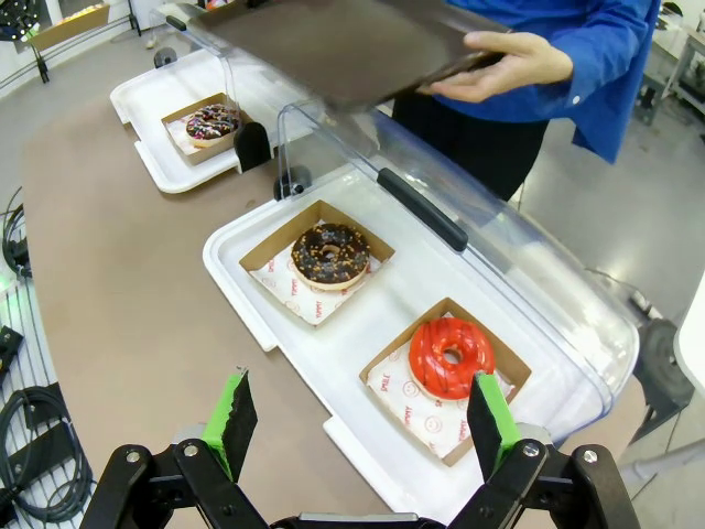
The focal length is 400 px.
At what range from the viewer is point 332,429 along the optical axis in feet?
1.207

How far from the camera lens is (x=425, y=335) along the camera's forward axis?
411 mm

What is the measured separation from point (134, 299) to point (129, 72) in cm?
249.1

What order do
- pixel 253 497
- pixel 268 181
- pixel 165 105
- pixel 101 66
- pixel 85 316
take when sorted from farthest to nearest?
pixel 101 66, pixel 165 105, pixel 268 181, pixel 85 316, pixel 253 497

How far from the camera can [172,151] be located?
2.007ft

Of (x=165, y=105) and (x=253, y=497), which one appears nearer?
(x=253, y=497)

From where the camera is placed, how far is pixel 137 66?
2182 mm

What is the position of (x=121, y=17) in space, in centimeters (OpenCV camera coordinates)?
(-195.5, -216.5, 244.4)

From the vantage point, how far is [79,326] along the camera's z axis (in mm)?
437

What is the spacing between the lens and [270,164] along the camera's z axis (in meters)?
0.606

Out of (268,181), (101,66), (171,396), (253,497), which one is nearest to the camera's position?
(253,497)

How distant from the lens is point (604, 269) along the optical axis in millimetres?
1640

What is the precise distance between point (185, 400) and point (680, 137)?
393.2cm

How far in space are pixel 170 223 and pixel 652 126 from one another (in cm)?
359.1

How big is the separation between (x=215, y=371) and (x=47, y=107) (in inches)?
109.72

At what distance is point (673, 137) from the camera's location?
8.051ft

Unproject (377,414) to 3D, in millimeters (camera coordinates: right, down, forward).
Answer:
(25, 147, 396)

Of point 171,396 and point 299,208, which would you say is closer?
point 171,396

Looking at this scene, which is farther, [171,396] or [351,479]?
[171,396]

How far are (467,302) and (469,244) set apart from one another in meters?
0.213

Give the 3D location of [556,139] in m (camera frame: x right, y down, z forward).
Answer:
(1.284, -0.844, 2.182)

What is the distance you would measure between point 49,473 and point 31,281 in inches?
15.85

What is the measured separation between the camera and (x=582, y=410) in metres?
0.380
